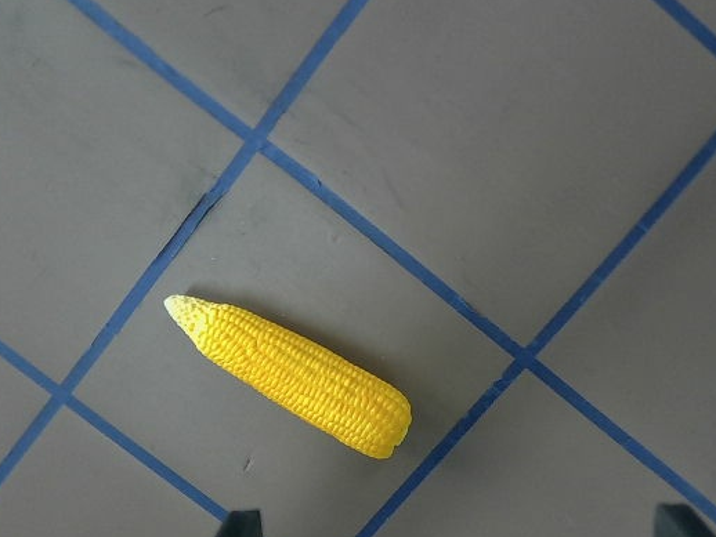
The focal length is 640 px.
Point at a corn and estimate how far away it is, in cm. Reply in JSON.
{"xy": [306, 378], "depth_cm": 41.6}
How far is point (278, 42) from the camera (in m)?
0.423
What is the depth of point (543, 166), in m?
0.433
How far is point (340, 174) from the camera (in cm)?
43.7
